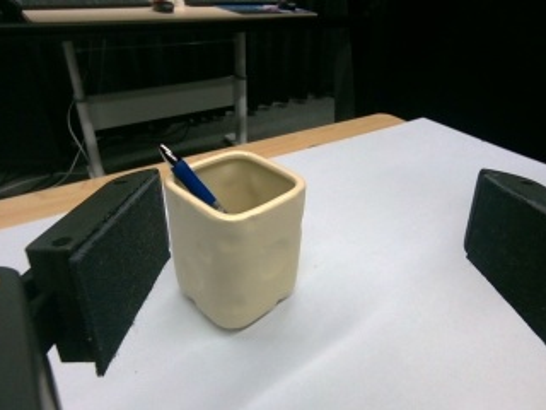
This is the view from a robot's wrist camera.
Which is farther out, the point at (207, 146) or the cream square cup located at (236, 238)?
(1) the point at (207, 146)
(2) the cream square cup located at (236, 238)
1
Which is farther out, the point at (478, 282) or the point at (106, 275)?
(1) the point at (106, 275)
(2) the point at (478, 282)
2
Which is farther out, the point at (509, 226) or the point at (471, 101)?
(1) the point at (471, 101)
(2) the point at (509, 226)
1
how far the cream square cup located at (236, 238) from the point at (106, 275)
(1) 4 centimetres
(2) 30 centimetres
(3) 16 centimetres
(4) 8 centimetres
3
